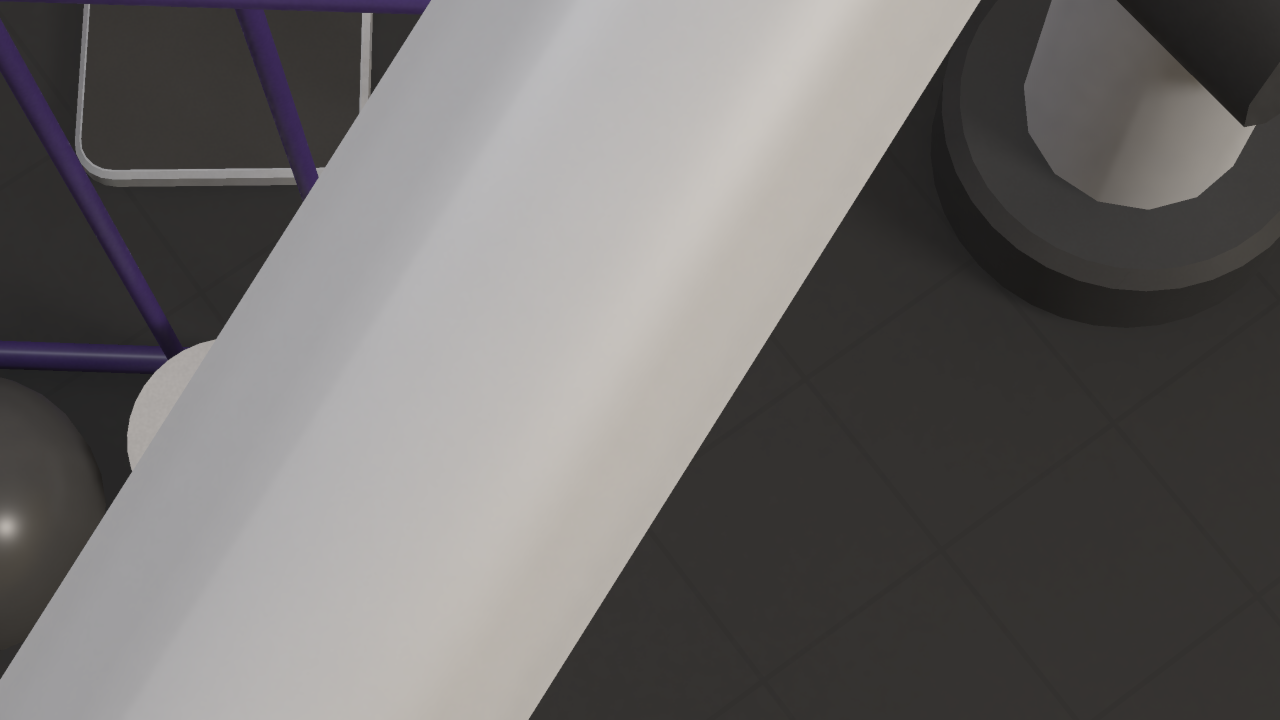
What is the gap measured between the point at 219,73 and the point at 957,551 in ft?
0.738

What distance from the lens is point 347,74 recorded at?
25.87 inches

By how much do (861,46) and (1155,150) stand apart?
1.028ft

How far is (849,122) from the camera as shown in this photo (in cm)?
28.7

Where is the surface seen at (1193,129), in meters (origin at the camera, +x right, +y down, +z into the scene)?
(0.124, -0.052, 0.570)

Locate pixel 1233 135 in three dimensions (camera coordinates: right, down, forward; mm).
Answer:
(136, -52, 584)

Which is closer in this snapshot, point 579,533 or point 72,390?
point 579,533

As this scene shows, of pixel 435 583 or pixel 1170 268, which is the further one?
pixel 1170 268

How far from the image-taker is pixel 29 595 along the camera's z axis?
575 mm

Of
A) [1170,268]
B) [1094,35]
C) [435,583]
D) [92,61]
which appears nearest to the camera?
[435,583]

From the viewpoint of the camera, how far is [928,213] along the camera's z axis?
65.3 centimetres

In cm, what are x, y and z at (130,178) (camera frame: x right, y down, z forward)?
(-13.0, -4.6, 65.0)

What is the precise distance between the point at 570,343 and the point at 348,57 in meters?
0.395

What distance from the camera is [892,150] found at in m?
0.658

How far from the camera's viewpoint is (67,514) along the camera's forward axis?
578 millimetres

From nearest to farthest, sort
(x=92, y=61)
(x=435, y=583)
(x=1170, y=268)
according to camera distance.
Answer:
(x=435, y=583)
(x=1170, y=268)
(x=92, y=61)

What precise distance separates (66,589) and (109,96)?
383 millimetres

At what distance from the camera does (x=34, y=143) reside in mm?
661

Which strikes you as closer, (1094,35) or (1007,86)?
(1094,35)

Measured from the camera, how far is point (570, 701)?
61.3cm

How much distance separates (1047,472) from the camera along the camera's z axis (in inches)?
24.83

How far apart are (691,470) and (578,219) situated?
0.359 m

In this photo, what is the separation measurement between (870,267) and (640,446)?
369mm
